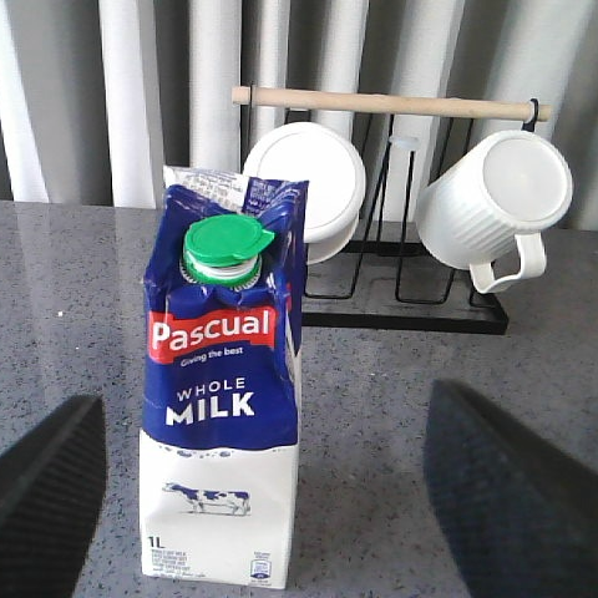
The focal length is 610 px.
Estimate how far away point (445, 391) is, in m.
0.10
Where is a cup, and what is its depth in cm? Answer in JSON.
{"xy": [487, 208], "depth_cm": 41.6}
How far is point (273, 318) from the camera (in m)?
0.23
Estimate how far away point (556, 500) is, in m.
0.07
